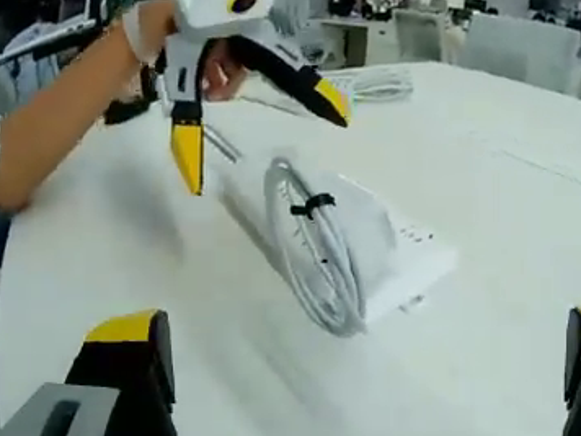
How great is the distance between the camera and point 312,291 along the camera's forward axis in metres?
0.22

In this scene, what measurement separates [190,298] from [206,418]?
0.09 meters

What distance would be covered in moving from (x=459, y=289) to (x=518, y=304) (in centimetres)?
4.3

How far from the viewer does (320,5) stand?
348.8cm

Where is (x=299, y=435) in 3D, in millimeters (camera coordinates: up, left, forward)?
(-105, 2, 143)

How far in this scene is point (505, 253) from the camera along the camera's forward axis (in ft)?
0.76

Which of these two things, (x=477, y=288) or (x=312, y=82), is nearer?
(x=477, y=288)

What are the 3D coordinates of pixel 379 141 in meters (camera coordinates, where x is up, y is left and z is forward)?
(0.099, -0.114, 0.430)

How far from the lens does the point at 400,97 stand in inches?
23.88

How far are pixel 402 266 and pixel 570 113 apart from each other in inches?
26.00

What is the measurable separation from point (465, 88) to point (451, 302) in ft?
2.24

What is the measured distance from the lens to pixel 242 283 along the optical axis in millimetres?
234

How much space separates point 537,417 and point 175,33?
0.37m

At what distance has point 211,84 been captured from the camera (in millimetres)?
297

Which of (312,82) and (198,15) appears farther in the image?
(312,82)

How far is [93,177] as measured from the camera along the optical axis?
1.246 feet

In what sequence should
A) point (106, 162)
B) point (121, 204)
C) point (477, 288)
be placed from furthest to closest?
1. point (106, 162)
2. point (121, 204)
3. point (477, 288)

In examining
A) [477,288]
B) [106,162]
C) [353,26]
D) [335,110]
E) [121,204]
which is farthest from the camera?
[353,26]

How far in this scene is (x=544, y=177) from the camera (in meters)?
0.32

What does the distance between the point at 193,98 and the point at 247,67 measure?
7.9 cm

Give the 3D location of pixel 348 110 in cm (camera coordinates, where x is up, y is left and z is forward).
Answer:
(8.9, -4.7, 27.3)

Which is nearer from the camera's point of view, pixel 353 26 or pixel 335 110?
pixel 335 110

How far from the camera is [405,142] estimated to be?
1.386 feet
